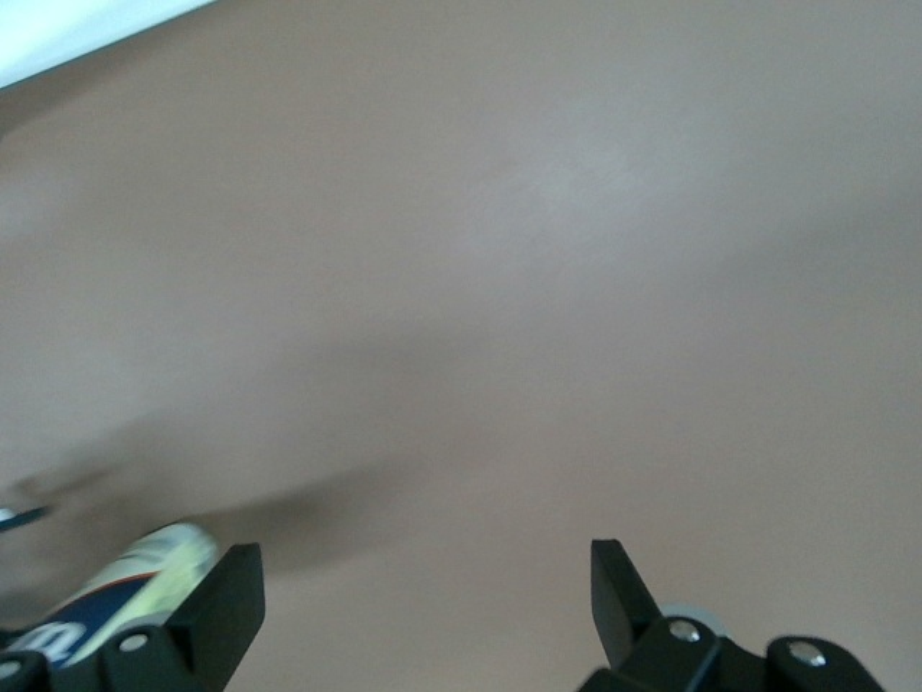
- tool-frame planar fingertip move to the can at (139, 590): Left: 22cm / down: 14cm
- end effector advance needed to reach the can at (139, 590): 22cm
